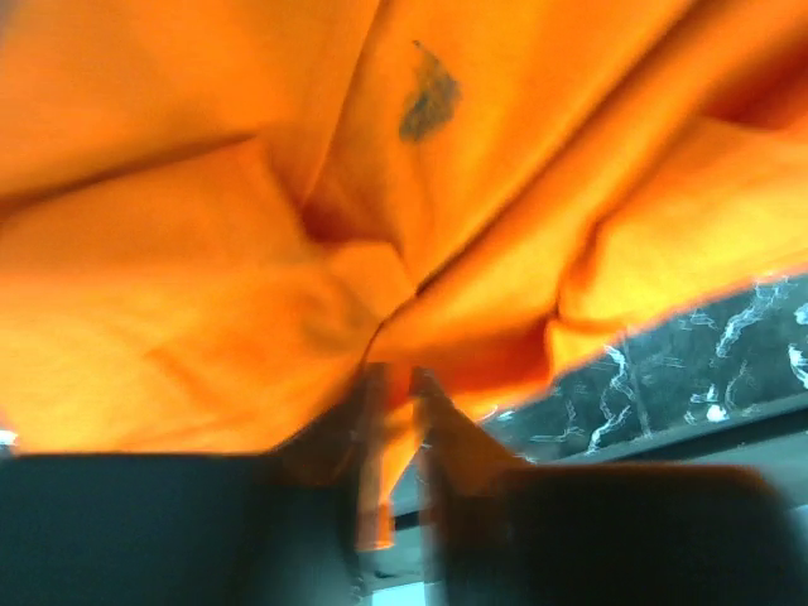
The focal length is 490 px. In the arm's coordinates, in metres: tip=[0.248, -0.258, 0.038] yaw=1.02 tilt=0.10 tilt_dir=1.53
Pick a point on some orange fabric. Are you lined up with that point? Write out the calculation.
Orange fabric: pixel (240, 220)
Spot straight below the gripper: (397, 346)
Gap right in the picture ≈ -0.038 m
Gap up in the picture ≈ 0.049 m
Picture right, in the arm's axes = (cos(yaw), sin(yaw)) = (cos(1.02), sin(1.02)) = (0.523, 0.852)
Picture up, in the arm's axes = (-sin(yaw), cos(yaw)) = (-0.852, 0.523)
Move = gap right × picture right + gap up × picture up = -0.038 × (0.523, 0.852) + 0.049 × (-0.852, 0.523) = (-0.062, -0.007) m
Goal = tip + move = (0.248, -0.258) + (-0.062, -0.007) = (0.186, -0.265) m
Distance to move = √((-0.062)² + (-0.007)²) = 0.062 m
Lined up (within 0.02 m)? 0.062 ≥ 0.02, so no
